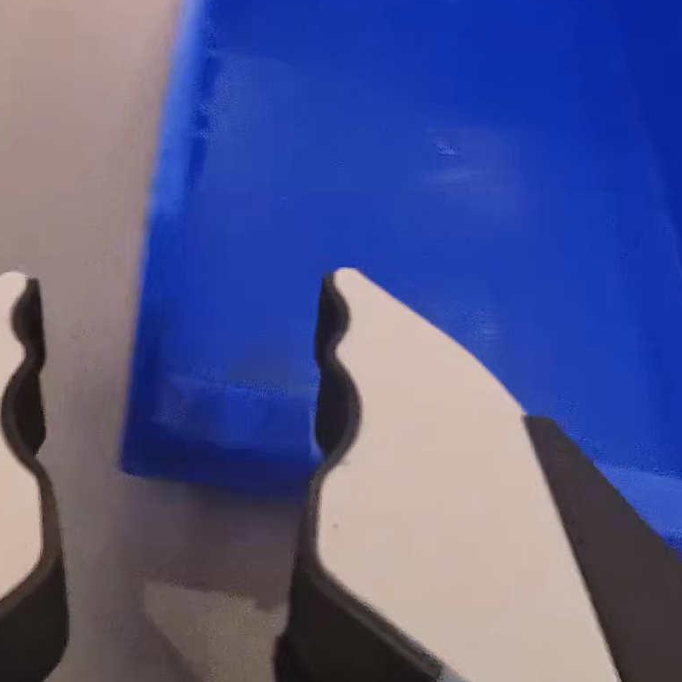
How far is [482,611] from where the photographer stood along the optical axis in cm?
7.2

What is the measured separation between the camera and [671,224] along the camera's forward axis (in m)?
0.298

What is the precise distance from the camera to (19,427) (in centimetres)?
8.9

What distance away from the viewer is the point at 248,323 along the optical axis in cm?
21.0

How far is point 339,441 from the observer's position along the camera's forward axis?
3.94 inches

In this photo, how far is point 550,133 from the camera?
0.995ft
